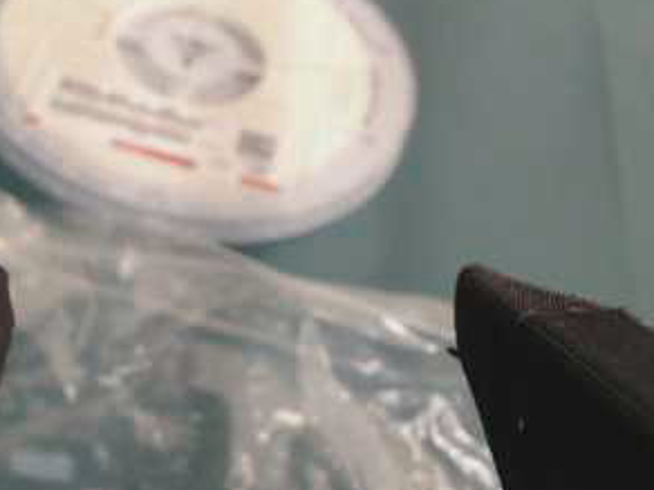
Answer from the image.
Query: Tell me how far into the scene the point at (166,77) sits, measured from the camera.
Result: 0.541 meters
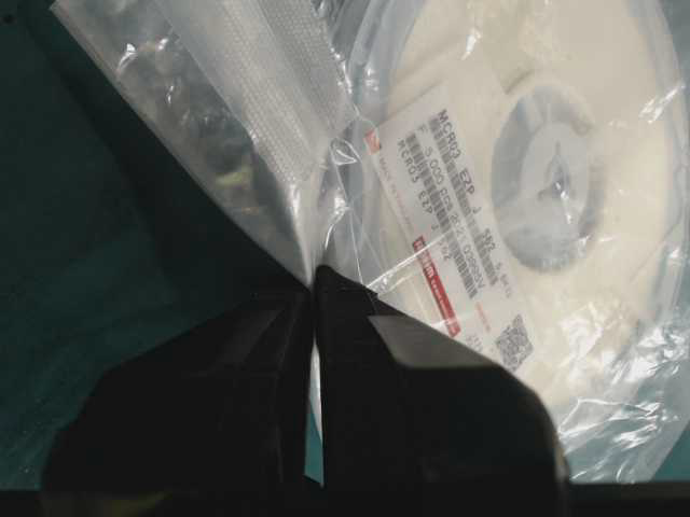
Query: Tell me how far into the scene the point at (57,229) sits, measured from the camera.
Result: 0.120 meters
